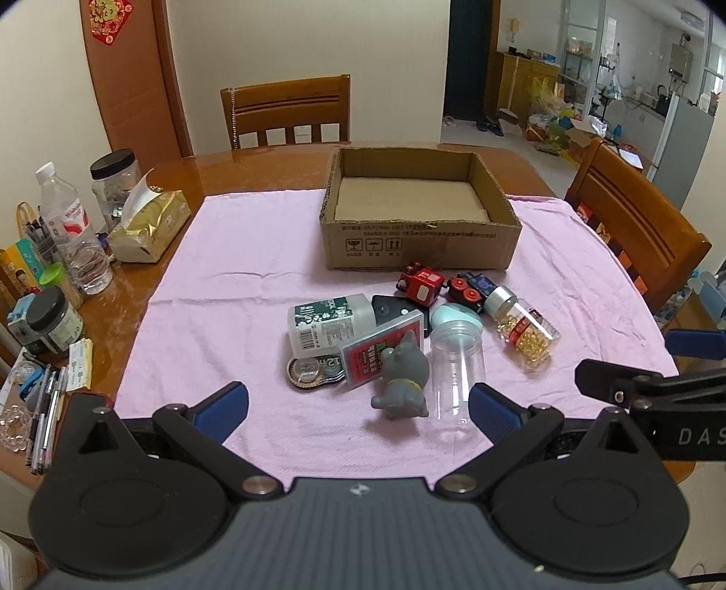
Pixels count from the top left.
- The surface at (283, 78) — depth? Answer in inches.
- About 70.1in.
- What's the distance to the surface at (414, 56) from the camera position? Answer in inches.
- 66.3in from the camera.
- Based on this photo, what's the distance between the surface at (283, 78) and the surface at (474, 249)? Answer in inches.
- Approximately 80.4in.
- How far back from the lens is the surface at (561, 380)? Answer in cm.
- Approximately 32.3cm.
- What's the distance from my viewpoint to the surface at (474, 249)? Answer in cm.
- Maybe 41.0cm.
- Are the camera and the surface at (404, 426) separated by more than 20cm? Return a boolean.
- True
